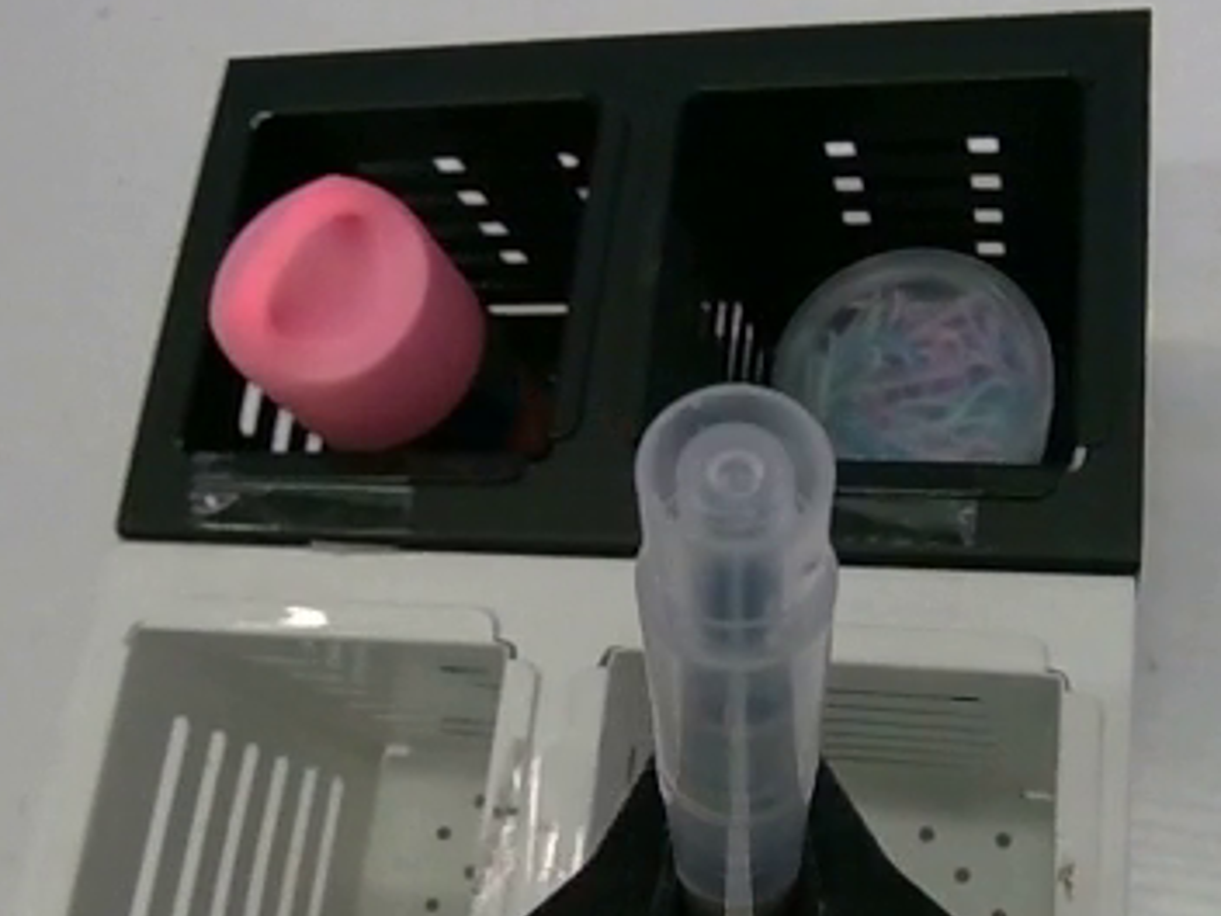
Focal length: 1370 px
**Question:** What's the pink eraser @ (348, 314)'s width, in centimeters? Return JSON.
**Answer:** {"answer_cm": 5}

**Question:** Estimate the distance between the camera and the pink eraser @ (348, 314). In centimeters, please. Return JSON.
**Answer:** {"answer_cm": 24}

